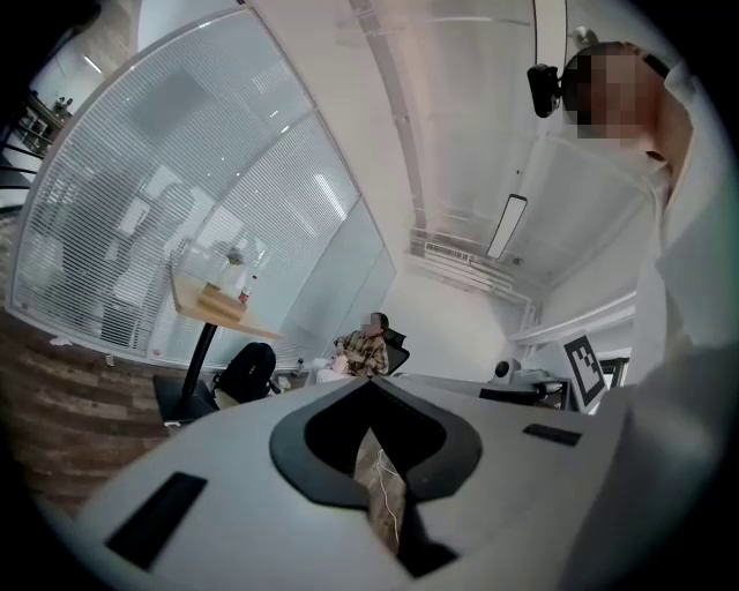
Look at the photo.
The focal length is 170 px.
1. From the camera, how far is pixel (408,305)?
11.8ft.
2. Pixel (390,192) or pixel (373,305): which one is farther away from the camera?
Pixel (373,305).
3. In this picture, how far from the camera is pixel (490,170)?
5.7ft.
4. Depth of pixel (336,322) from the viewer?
8.2ft.
